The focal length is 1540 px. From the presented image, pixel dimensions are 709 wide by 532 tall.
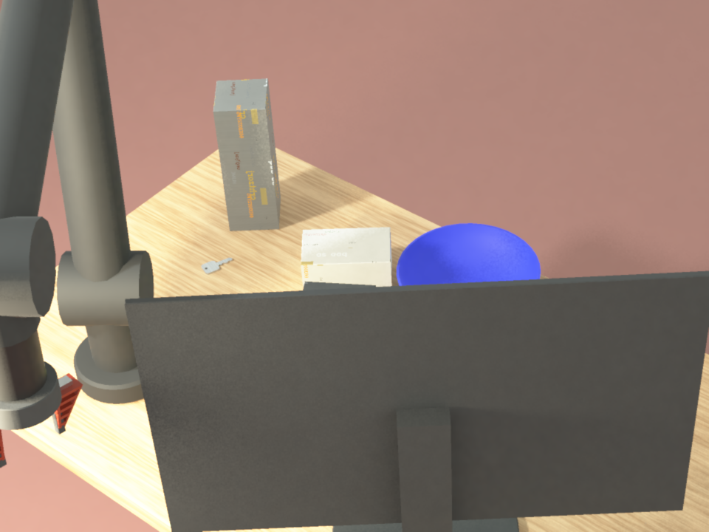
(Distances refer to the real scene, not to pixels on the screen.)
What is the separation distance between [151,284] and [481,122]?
64.80 inches

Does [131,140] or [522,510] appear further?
[131,140]

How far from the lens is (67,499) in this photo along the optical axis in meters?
2.717

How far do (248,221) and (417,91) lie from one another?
4.667 feet

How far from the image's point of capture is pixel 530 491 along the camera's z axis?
1683mm

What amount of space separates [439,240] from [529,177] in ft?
3.956

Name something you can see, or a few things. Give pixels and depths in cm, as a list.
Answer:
- key (214,266): 219.0 cm

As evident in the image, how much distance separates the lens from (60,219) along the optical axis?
10.827 ft

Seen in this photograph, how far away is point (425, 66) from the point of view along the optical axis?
11.998ft

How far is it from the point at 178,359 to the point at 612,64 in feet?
7.546

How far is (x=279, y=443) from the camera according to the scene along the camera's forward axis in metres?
1.625

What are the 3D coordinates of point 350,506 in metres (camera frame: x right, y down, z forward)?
(-0.004, 0.265, 1.695)

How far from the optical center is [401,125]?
3.490 metres

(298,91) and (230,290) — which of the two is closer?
(230,290)

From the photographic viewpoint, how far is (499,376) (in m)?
1.562

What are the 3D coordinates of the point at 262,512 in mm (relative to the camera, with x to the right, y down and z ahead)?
(-102, 273, 1700)

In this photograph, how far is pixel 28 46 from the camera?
61.50 inches

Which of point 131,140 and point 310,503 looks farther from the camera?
point 131,140
